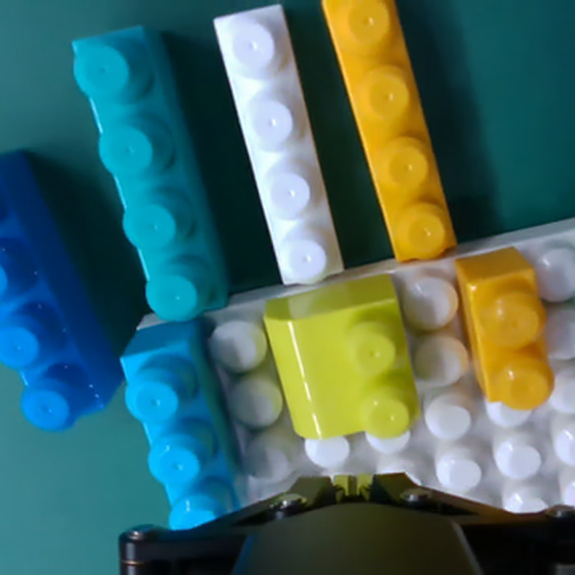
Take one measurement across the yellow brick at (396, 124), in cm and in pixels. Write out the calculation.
Actual size ~ 3.1 cm
Opposite edges: (361, 134), (424, 117)
Apparent size = sqrt((424 - 361)**2 + (134 - 117)**2) = 65 px
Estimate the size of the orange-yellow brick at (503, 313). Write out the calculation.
Actual size ~ 7.4 cm
Opposite edges: (491, 253), (524, 408)
Apparent size = sqrt((524 - 491)**2 + (408 - 253)**2) = 158 px
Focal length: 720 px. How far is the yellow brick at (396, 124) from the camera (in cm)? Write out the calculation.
Distance = focal length * actual size / apparent size = 720 * 3.1 / 65 = 34.3 cm
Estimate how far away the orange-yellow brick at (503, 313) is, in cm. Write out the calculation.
Distance = focal length * actual size / apparent size = 720 * 7.4 / 158 = 33.7 cm
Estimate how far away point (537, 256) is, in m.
0.350
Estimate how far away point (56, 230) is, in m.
0.361
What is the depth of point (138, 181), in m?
0.307
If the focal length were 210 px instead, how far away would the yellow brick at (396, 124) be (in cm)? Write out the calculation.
Distance = focal length * actual size / apparent size = 210 * 3.1 / 65 = 10.0 cm
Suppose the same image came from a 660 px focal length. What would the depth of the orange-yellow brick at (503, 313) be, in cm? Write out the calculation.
Distance = focal length * actual size / apparent size = 660 * 7.4 / 158 = 30.9 cm
